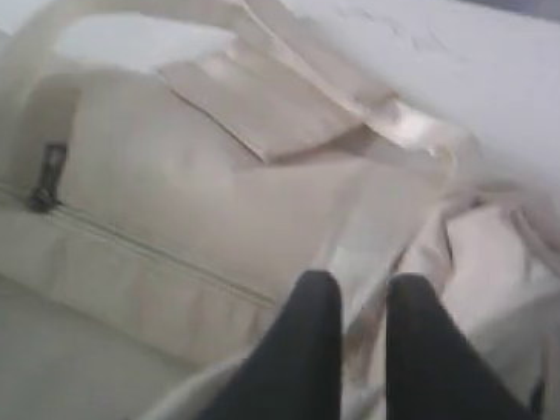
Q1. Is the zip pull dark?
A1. Yes, the zip pull is dark.

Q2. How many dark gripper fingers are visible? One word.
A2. Two

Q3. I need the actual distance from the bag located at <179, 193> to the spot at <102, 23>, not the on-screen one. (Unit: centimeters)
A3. 19.2 cm.

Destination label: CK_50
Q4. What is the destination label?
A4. The destination label is CK_50.

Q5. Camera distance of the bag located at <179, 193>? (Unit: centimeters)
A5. 32.4 cm.

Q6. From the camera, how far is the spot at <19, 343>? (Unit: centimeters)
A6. 33.1 cm.

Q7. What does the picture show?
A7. A blurry close-up of a cream fabric bag with a zip and a strap lying on a pale surface, with dark gripper fingers at the bottom.

